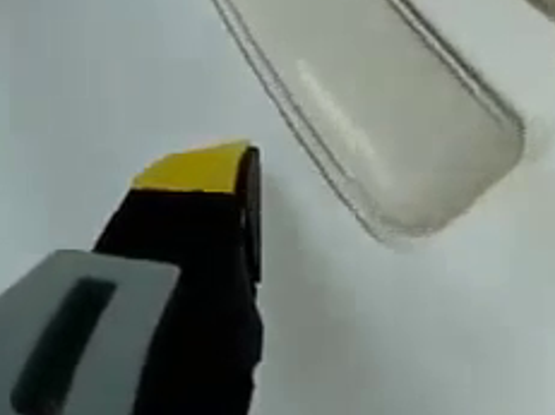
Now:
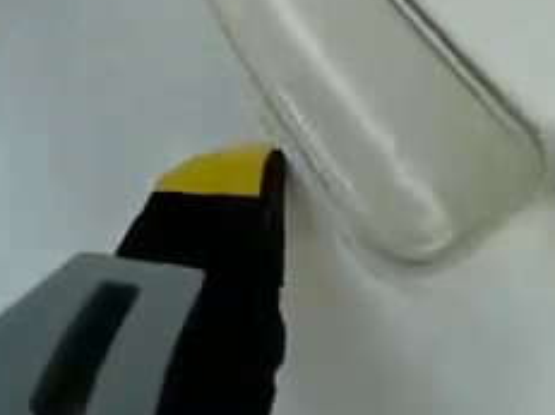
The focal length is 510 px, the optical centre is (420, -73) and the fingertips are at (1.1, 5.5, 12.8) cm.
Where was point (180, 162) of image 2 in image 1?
[157, 159]
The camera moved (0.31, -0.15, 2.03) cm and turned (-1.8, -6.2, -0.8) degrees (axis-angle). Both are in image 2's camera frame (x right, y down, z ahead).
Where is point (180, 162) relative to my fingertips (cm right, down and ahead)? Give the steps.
Match in image 1: (157, 159)
Lens distortion: too large to triangulate
Depth ≈ 12.0 cm
Right of the camera ≈ -6.7 cm
Down from the camera ≈ 6.6 cm
Offset = (right, down, depth) − fingertips = (-6.7, 6.6, 12.0) − (1.1, 5.5, 12.8) = (-7.8, 1.1, -0.8) cm
Between the fingers? no
